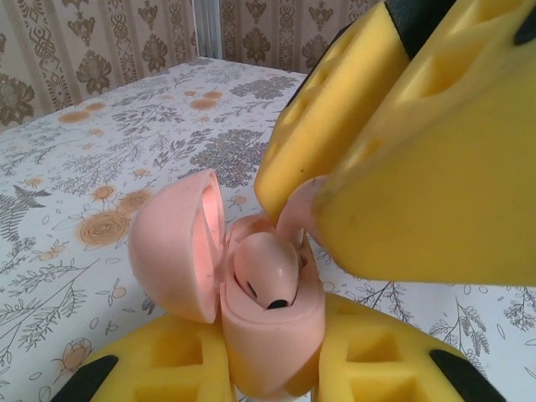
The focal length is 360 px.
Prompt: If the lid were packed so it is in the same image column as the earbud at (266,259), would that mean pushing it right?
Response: yes

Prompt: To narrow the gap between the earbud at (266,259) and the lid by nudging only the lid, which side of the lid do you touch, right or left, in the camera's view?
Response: left

